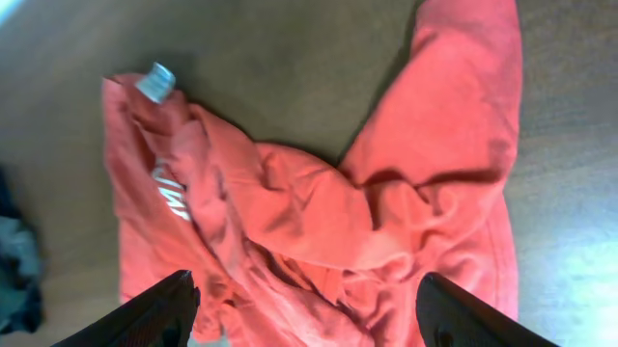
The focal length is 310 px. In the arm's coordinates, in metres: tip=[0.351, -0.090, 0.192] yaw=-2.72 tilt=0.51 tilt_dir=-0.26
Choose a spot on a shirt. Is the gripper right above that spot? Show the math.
Shirt: pixel (387, 201)
Where the gripper would land: (394, 191)
Offset right in the picture ≈ -0.005 m
Offset up in the picture ≈ -0.010 m
Picture right, in the arm's axes = (cos(yaw), sin(yaw)) = (cos(-2.72), sin(-2.72)) = (-0.912, -0.409)
Picture up, in the arm's axes = (-sin(yaw), cos(yaw)) = (0.409, -0.912)
Move = offset right × picture right + offset up × picture up = -0.005 × (-0.912, -0.409) + (-0.010) × (0.409, -0.912) = (0.000, 0.011) m
Goal = tip + move = (0.351, -0.090) + (0.000, 0.011) = (0.351, -0.079) m
Length of the move = √(0.000² + 0.011²) = 0.011 m
Lined up (within 0.02 m)? 0.011 < 0.02, so yes
